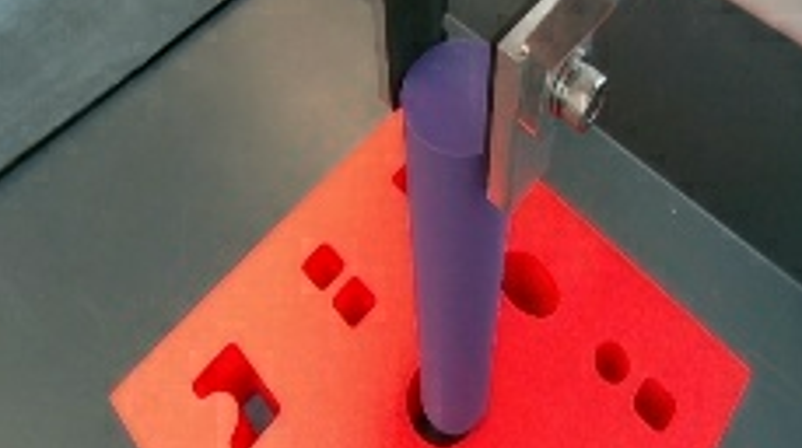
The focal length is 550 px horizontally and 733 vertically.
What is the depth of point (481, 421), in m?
0.263
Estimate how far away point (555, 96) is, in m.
0.116
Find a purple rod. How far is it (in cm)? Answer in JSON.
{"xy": [457, 236], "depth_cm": 15.7}
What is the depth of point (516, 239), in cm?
31.3
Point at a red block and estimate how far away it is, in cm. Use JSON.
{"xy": [278, 421], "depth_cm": 26.5}
